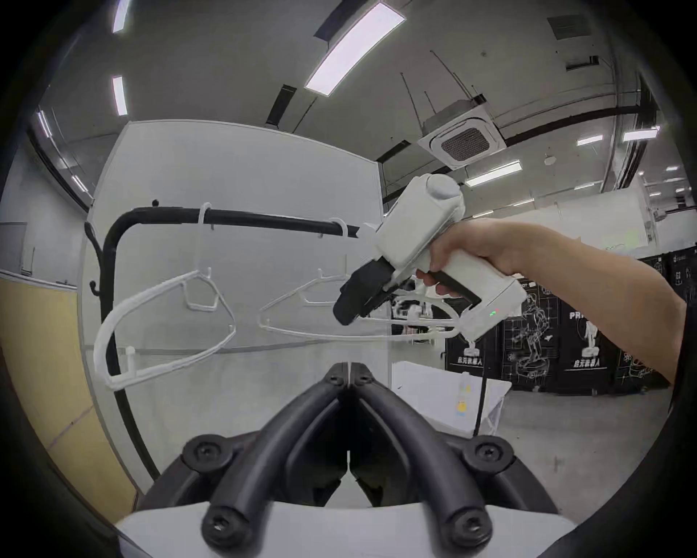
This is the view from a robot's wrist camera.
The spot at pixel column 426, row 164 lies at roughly 170.4 in from the camera.
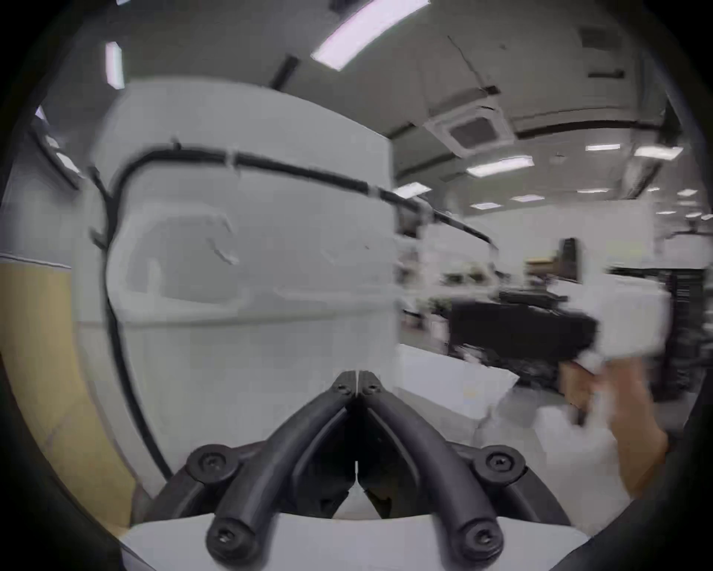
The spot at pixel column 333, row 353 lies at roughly 27.2 in from the camera.
